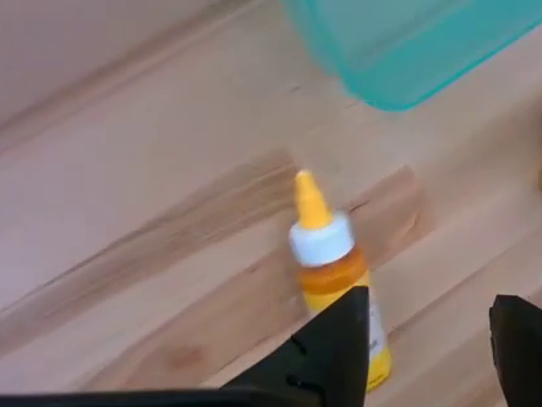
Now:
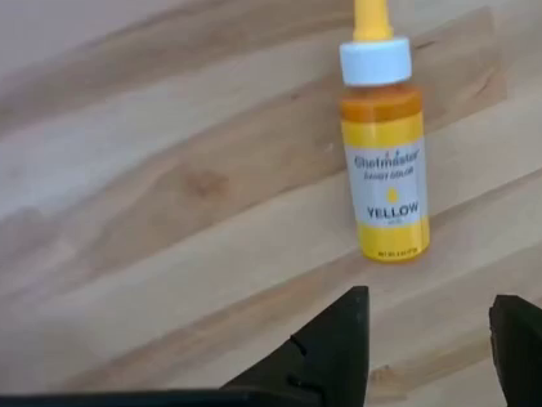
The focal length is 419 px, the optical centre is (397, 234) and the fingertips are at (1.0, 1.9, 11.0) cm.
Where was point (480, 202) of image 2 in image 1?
[429, 310]
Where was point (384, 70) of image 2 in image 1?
[331, 250]
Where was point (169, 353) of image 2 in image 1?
out of view
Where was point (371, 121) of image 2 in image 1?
[328, 292]
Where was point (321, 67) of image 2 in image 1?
[272, 243]
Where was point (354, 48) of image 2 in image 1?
[303, 238]
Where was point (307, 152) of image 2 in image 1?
[271, 308]
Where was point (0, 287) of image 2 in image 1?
out of view
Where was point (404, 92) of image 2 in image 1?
[351, 260]
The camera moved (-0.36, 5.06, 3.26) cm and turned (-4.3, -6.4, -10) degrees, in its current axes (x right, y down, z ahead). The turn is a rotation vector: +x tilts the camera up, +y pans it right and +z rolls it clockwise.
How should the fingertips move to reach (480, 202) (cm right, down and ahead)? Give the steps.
Same point in image 1: (429, 310)
Lens distortion: small
Corrected for the turn = (429, 310) rotated by (4.3, 6.4, 10) degrees = (465, 287)
Disparity in y = 287 - 202 = 85 px
Pixels from centre = 287 - 234 = 53 px
Depth = (focal length * move down - pixels from centre * move ahead) / disparity = (419 * 5.06 - 53 * 3.26) / 85 = (2120.14 - 172.78) / 85 = 1947.36 / 85 = 22.9 cm
Right of the camera = (x - centre x) * depth / focal length = (480 - 397) * 22.9 / 419 = 4.5 cm
Down from the camera = (y - centre y) * depth / focal length = (202 - 234) * 22.9 / 419 = -1.7 cm
Offset = (right, down, depth) - fingertips = (4.5, -1.7, 22.9) - (1.0, 1.9, 11.0) = (3.5, -3.6, 11.9) cm
Between the fingers? no
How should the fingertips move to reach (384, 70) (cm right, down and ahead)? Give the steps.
Same point in image 1: (331, 250)
Lens distortion: small
Corrected for the turn = (331, 250) rotated by (4.3, 6.4, 10) degrees = (379, 211)
Disparity in y = 211 - 70 = 141 px
Pixels from centre = 211 - 234 = -23 px
Depth = (focal length * move down - pixels from centre * move ahead) / disparity = (419 * 5.06 - (-23) * 3.26) / 141 = (2120.14 - (-74.98)) / 141 = 2195.12 / 141 = 15.6 cm
Right of the camera = (x - centre x) * depth / focal length = (384 - 397) * 15.6 / 419 = -0.5 cm
Down from the camera = (y - centre y) * depth / focal length = (70 - 234) * 15.6 / 419 = -6.1 cm
Offset = (right, down, depth) - fingertips = (-0.5, -6.1, 15.6) - (1.0, 1.9, 11.0) = (-1.5, -8.0, 4.6) cm
Between the fingers? no
